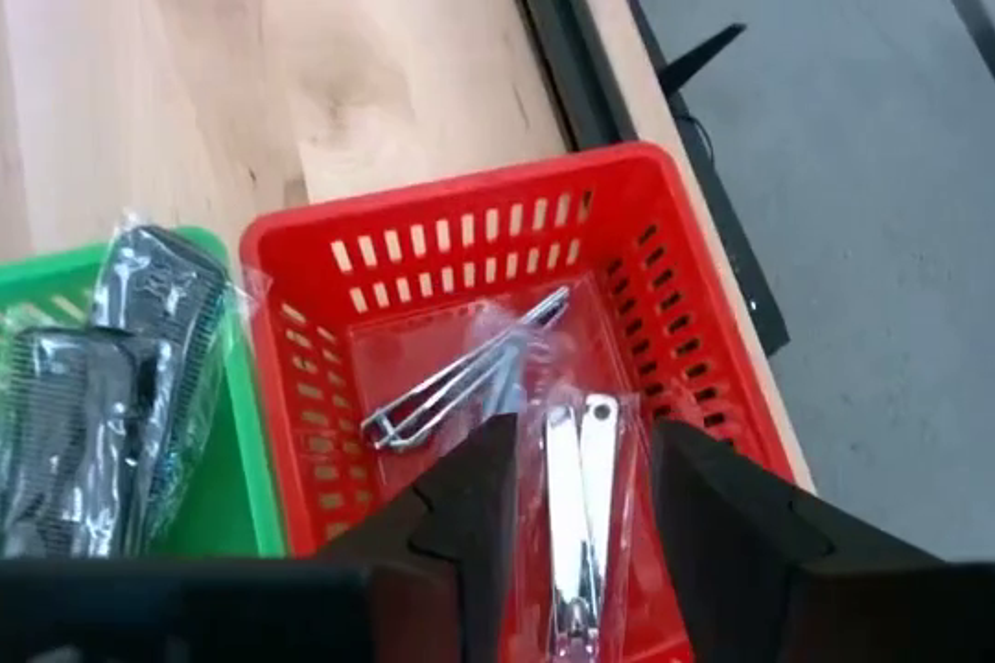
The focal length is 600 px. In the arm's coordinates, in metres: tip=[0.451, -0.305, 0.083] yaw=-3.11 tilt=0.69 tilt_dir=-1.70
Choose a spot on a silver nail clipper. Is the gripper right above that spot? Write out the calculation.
Silver nail clipper: pixel (577, 426)
Spot straight below the gripper: (528, 474)
Offset right in the image ≈ 0.015 m
Offset up in the image ≈ 0.016 m
Image right, in the arm's axes = (cos(yaw), sin(yaw)) = (cos(-3.11), sin(-3.11)) = (-1.000, -0.032)
Image up, in the arm's axes = (-sin(yaw), cos(yaw)) = (0.032, -1.000)
Move = offset right × image right + offset up × image up = 0.015 × (-1.000, -0.032) + 0.016 × (0.032, -1.000) = (-0.014, -0.016) m
Goal = tip + move = (0.451, -0.305) + (-0.014, -0.016) = (0.437, -0.321) m
Length of the move = √((-0.014)² + (-0.016)²) = 0.021 m
Lined up (within 0.02 m)? 0.021 ≥ 0.02, so no
